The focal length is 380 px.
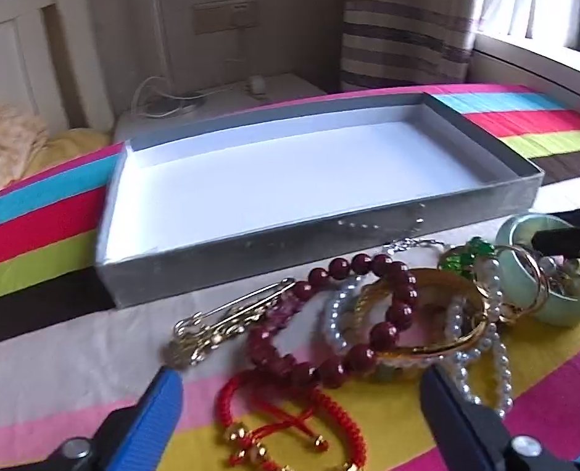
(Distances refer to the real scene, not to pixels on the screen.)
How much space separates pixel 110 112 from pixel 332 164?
32.99 inches

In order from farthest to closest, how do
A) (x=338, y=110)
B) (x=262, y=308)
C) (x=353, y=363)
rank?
(x=338, y=110) > (x=262, y=308) > (x=353, y=363)

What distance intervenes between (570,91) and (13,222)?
0.741m

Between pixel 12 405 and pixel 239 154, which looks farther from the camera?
pixel 239 154

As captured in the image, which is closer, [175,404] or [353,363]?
[175,404]

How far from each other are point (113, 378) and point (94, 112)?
3.017ft

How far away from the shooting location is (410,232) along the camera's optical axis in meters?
0.220

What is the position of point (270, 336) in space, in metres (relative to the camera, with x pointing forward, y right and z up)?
(0.168, -0.009, -0.045)

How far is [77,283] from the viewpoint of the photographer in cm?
21.6

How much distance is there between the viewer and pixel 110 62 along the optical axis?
0.857m

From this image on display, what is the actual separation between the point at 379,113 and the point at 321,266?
206mm

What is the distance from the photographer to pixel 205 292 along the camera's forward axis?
20.0cm

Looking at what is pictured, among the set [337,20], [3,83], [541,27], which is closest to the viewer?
[541,27]

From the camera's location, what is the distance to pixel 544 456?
0.056m

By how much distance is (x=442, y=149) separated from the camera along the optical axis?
0.309 meters

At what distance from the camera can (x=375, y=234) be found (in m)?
0.213

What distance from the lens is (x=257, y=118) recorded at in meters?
0.327

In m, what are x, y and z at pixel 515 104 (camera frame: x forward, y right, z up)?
(0.433, 0.303, 0.187)

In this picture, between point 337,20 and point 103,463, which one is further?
point 337,20

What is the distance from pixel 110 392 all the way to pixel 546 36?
3.307 ft

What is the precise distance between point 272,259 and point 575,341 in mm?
173

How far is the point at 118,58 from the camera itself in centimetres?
86.1

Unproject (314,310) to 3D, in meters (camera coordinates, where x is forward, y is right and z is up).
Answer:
(0.184, 0.012, -0.036)
